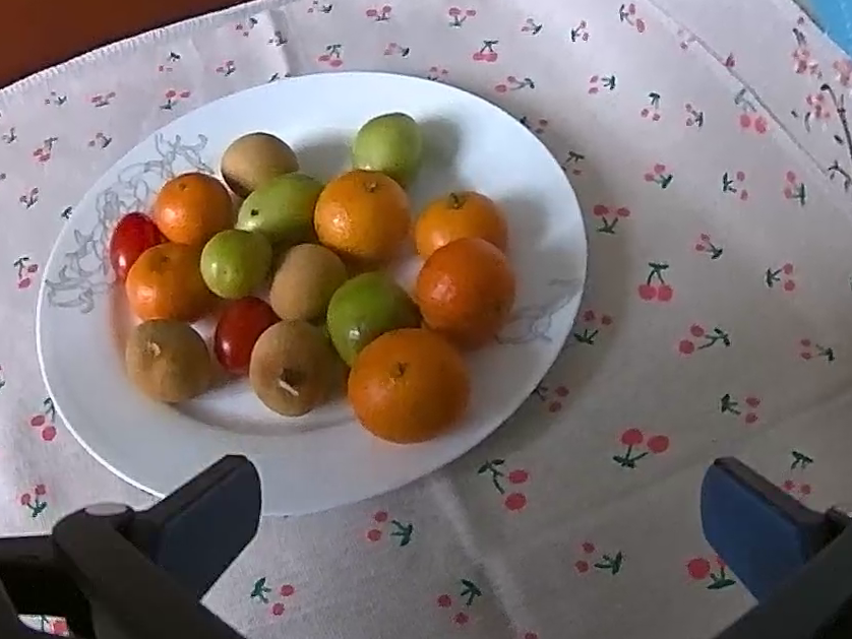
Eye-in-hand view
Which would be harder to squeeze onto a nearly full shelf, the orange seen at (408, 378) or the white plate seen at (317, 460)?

the white plate

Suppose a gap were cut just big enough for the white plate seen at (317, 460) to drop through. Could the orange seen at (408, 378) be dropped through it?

yes

